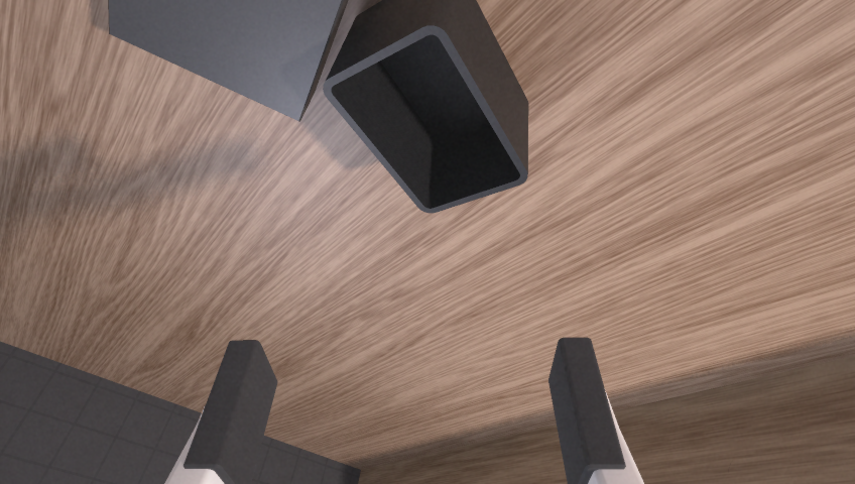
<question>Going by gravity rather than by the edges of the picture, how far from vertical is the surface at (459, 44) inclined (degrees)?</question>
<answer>1</answer>
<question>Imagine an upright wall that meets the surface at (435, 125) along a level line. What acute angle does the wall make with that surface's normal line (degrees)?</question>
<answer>0</answer>
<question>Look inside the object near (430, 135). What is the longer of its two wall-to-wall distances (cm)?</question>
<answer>7.6</answer>
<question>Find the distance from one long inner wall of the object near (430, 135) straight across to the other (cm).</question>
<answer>5.0</answer>
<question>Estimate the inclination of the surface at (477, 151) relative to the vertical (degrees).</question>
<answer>0</answer>
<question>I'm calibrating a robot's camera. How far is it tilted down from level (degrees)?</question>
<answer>39</answer>
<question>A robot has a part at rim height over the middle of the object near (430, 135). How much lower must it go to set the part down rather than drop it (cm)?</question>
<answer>5.0</answer>
